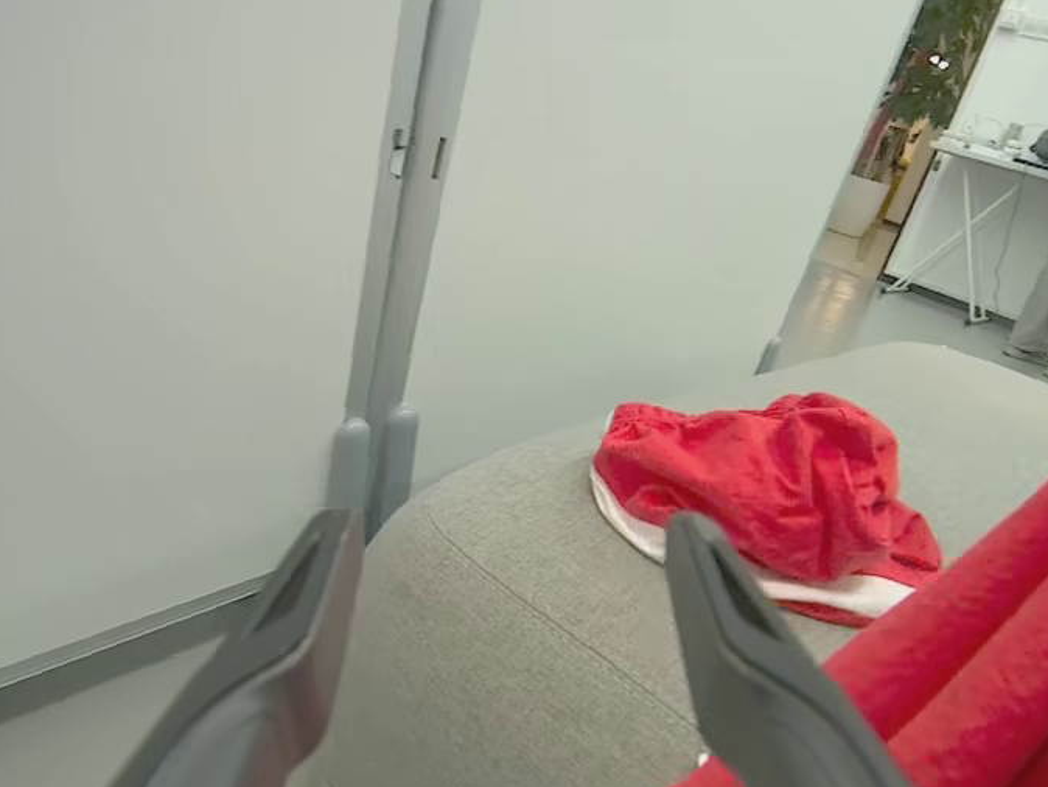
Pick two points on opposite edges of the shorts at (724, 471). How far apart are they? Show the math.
Physical size ≈ 20.3 cm
Endpoints: (607, 429), (938, 548)
Apparent size = √((938 − 607)² + (548 − 429)²) = 352 px
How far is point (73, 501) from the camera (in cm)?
55.9
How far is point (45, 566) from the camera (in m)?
0.57
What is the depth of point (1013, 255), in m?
3.00
